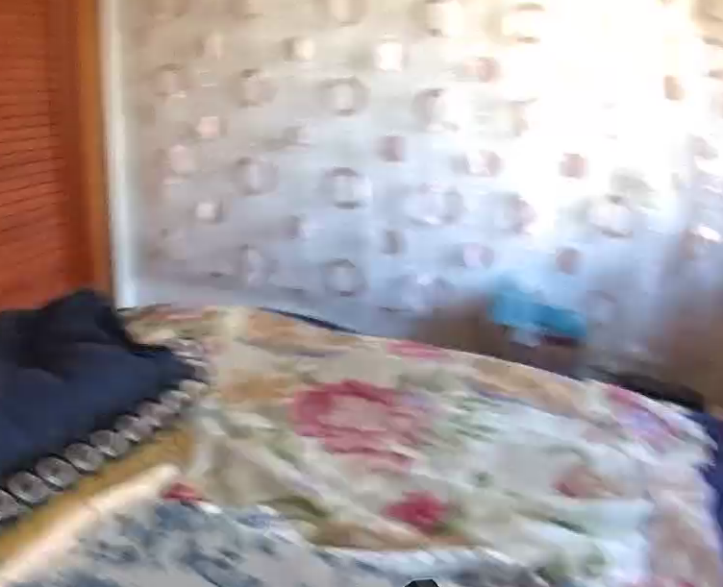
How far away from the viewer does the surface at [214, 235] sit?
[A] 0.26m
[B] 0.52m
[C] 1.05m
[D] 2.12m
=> [D] 2.12m
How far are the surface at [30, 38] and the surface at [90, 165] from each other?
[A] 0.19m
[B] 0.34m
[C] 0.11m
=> [B] 0.34m
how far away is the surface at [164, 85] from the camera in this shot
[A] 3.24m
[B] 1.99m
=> [B] 1.99m
